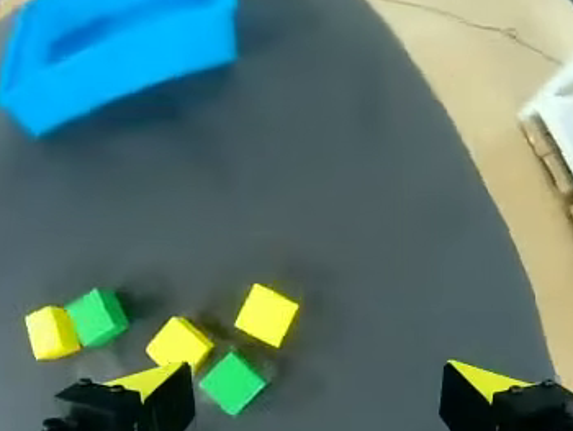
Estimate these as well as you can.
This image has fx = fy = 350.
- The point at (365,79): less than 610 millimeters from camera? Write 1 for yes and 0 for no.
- 1
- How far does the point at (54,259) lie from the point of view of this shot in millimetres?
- Approximately 242 millimeters.
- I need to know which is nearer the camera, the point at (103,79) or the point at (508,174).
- The point at (103,79).
